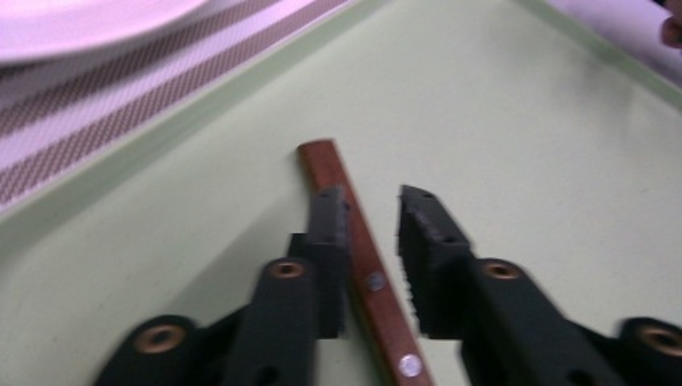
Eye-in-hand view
Query: Find a wooden handle and give the pixel. It may not be in the frame, in which case answer "absent".
Result: (361, 254)
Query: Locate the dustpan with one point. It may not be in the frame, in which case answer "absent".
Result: absent
Query: Report the depth value at pixel (44, 359). Answer in a sentence.
Result: From the viewpoint of this photo, pixel (44, 359) is 0.091 metres away.
